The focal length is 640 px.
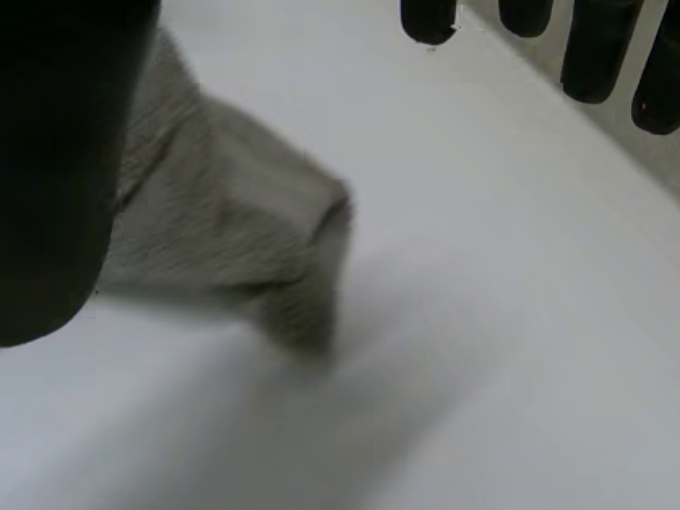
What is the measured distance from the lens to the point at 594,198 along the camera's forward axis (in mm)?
577

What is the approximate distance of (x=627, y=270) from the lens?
1.717 feet

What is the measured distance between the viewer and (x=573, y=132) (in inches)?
25.48

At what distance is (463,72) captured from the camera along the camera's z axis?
0.623 metres

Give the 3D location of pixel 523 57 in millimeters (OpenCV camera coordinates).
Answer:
(209, -225, 712)

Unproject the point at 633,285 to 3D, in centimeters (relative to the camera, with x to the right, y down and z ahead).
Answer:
(24.5, 2.5, 51.2)

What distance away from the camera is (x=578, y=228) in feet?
1.749

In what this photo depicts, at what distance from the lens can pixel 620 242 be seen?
546 mm

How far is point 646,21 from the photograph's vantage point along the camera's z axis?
2.035ft

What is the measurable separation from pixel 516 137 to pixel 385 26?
166mm

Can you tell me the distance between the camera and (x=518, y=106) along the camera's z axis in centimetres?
62.9

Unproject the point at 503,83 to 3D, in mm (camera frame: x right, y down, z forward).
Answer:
(170, -177, 648)

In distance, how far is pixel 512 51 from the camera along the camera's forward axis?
712mm
